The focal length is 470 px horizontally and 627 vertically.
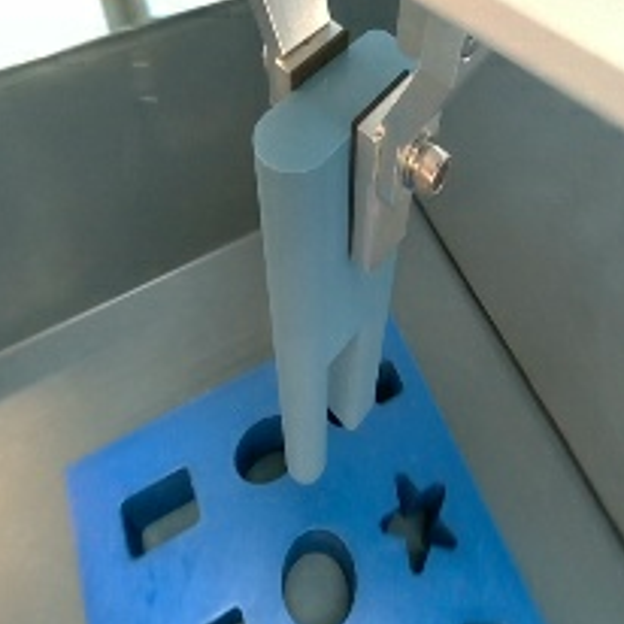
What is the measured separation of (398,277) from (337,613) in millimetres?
215

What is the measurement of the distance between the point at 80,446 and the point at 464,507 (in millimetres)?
272

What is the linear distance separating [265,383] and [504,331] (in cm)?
20.6

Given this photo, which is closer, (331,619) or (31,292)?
(331,619)

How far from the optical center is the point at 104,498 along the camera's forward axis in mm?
285

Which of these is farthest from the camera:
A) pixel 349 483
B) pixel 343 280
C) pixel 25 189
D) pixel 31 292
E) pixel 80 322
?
pixel 80 322

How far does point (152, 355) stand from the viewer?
0.382m

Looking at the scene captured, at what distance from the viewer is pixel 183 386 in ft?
1.221

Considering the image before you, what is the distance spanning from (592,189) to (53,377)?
0.430 metres

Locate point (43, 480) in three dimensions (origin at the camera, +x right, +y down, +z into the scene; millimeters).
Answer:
(-192, 90, 339)

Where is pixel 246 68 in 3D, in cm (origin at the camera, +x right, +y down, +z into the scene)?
(-5.0, -14.1, 36.2)

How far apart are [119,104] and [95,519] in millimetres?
210

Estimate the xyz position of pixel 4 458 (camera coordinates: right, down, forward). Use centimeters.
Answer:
(-22.3, 8.0, 34.4)

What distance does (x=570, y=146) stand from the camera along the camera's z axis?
0.365 meters

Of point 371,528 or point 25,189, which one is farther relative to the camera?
point 25,189

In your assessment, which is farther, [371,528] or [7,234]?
[7,234]

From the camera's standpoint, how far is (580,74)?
63 millimetres

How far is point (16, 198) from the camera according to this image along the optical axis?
0.330 m

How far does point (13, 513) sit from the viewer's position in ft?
1.078

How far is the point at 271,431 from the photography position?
12.69 inches

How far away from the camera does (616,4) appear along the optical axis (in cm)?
6.0

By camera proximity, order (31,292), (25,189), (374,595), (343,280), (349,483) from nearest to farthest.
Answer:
(343,280) < (374,595) < (349,483) < (25,189) < (31,292)

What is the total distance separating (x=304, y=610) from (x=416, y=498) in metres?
0.091
